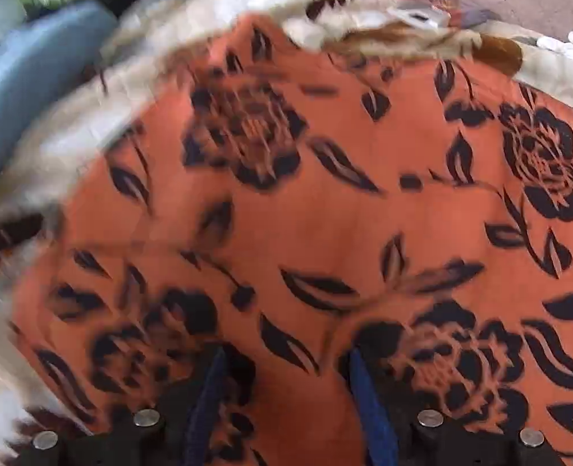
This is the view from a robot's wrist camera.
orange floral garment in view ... True.
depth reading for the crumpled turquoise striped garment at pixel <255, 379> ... Crumpled turquoise striped garment not found.
